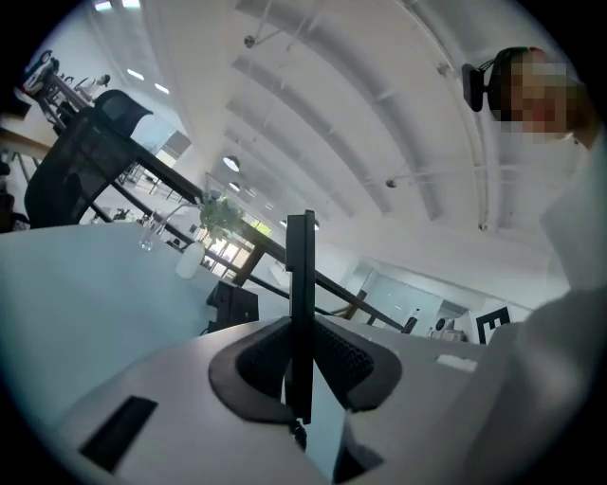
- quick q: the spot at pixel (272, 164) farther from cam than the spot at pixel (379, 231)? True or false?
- True.
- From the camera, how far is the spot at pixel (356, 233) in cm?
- About 468 cm.
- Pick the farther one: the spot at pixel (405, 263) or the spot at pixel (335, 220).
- The farther one is the spot at pixel (335, 220).
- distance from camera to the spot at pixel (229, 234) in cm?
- Close to 48 cm.
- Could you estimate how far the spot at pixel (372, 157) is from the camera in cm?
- I'd say 276 cm.
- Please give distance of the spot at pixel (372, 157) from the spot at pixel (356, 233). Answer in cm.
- Looks like 252 cm.
